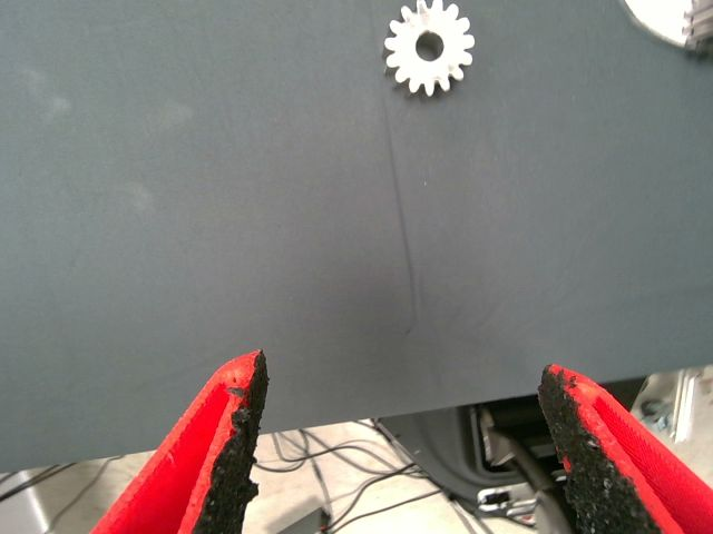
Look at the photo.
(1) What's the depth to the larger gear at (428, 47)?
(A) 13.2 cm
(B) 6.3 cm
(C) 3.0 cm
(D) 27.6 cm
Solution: D
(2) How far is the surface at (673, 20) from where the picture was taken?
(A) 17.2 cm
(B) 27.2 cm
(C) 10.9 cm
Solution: B
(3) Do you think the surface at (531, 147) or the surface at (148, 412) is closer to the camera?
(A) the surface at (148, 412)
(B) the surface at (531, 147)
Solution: B
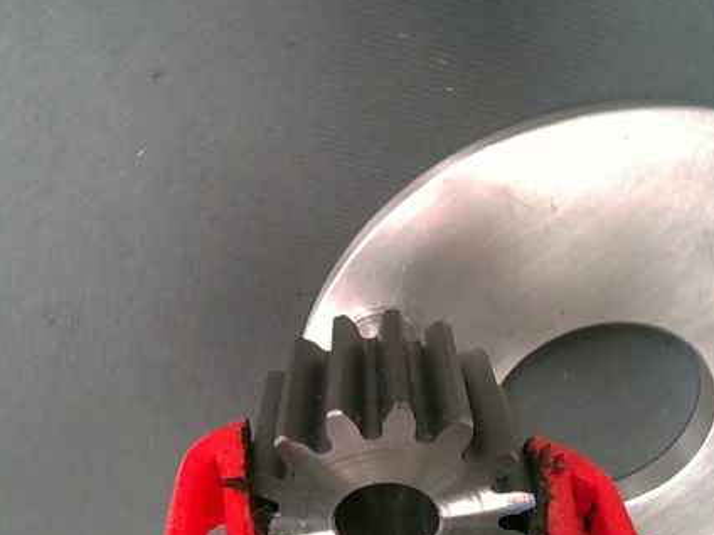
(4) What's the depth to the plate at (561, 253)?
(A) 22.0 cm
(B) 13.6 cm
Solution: B
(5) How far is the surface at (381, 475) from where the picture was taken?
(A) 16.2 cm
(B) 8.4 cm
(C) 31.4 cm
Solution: B
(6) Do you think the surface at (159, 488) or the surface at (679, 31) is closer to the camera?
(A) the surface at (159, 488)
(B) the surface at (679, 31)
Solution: B
